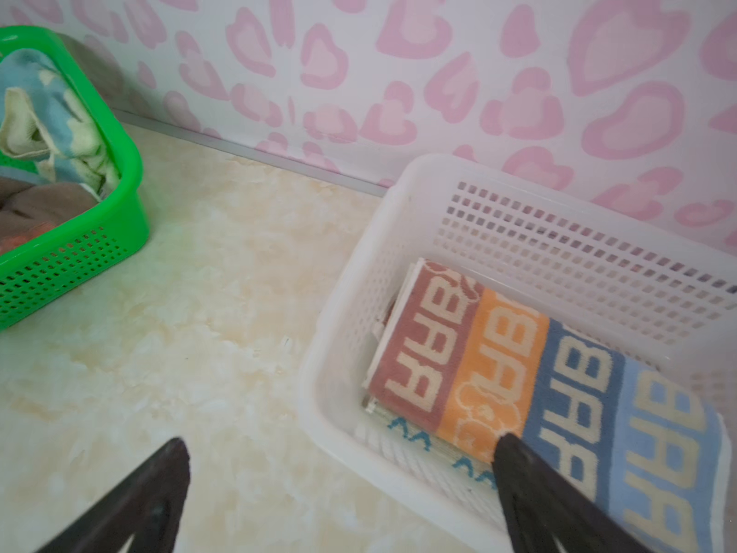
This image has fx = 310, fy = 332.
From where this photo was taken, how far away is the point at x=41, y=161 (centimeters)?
32.6 centimeters.
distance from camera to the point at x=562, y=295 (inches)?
13.5 inches.
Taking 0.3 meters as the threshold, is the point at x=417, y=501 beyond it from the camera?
No.
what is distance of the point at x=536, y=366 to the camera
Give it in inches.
11.2 inches.
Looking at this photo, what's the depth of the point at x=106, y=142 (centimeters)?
33.7 centimeters.
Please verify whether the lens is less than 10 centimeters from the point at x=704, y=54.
No.
